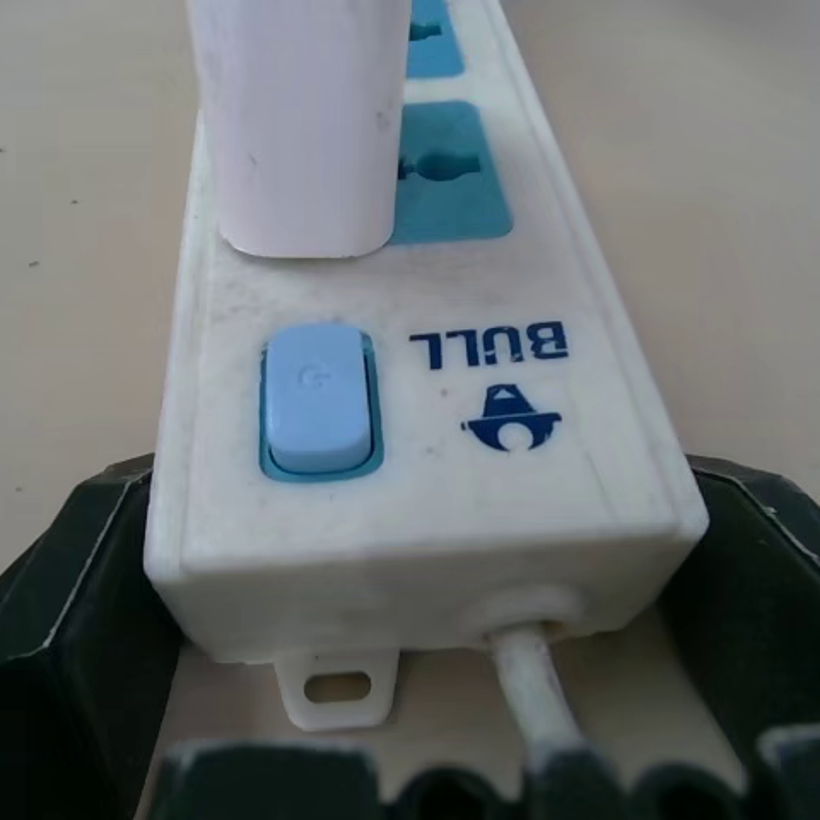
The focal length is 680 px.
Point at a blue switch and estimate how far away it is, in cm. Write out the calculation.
Position in the image: (315, 368)
Opposite edges: (264, 403), (368, 394)
Span in pixels = √((368 − 264)² + (403 − 394)²) = 104 px
Physical span ≈ 1.1 cm
Distance from the camera = focal length × physical span / span in pixels = 680 × 1.1 / 104 = 7.2 cm
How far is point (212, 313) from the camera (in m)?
0.082
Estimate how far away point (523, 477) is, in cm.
6.8
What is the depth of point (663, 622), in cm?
9.4
